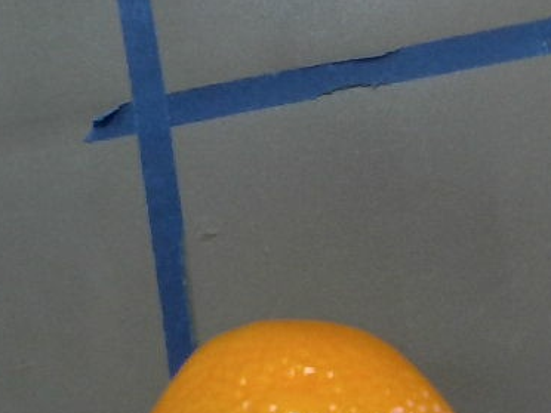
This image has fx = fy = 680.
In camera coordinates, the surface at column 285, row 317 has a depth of 19.3 cm.
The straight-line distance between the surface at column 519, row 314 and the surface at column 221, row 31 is 11.4 cm.
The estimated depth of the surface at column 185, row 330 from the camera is 19.4 cm.
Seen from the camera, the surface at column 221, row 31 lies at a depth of 19.8 cm.
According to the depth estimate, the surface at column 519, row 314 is 18.9 cm from the camera.
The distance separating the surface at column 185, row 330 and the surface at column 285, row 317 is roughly 2.8 cm.
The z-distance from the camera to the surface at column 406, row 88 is 19.4 cm.
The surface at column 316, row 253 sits 19.3 cm from the camera.
